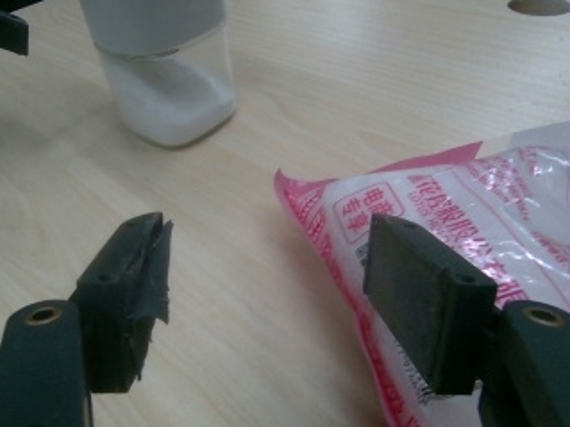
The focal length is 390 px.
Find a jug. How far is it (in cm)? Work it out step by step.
Pixel: (165, 70)
Opposite edges: (105, 74), (232, 62)
Span in pixels = √((232 - 105)² + (74 - 62)²) = 128 px
Physical span ≈ 8.2 cm
Distance = focal length × physical span / span in pixels = 390 × 8.2 / 128 = 25.0 cm
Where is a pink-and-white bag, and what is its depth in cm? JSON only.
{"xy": [477, 231], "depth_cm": 12.4}
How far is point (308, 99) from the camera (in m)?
0.29
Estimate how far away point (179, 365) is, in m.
0.17
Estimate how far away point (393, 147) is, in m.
0.24
